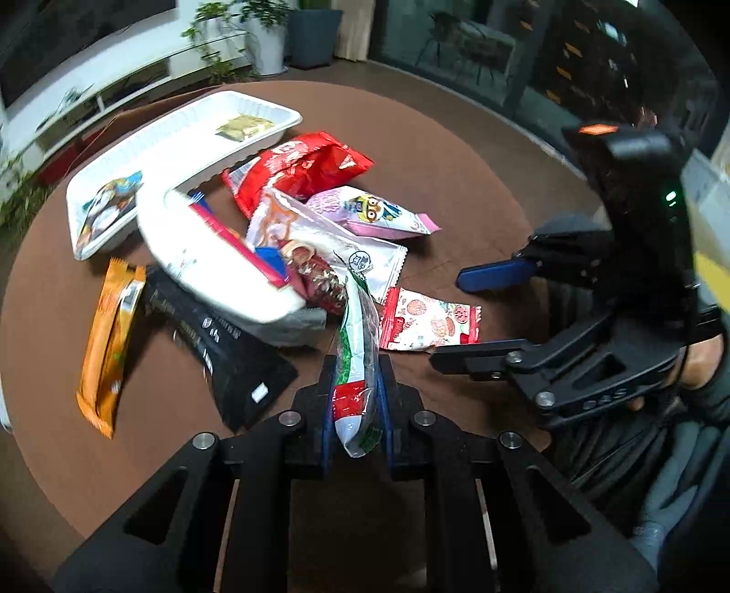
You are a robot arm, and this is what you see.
Operator: Roughly how much farther back than the surface at [548, 351] is the surface at [548, 168]? (Unit: cm)
Robot: roughly 131.2 cm
Operator: Estimate the distance that separates the surface at [548, 351] and the surface at [382, 57]. (Unit: cm)
Robot: roughly 284.3 cm
Operator: Given the surface at [212, 133] and the surface at [382, 57], return the one farther from the camera.
Robot: the surface at [382, 57]
Operator: Given 40 cm, is the surface at [268, 133] nearer the camera than that? Yes or no?
Robot: yes
Operator: Let me know the depth of the surface at [291, 215]. (Unit: cm)
Robot: roughly 17.5 cm
Operator: Estimate the distance that separates the surface at [313, 77] and the surface at [548, 168]. (Unit: cm)
Robot: roughly 173.6 cm
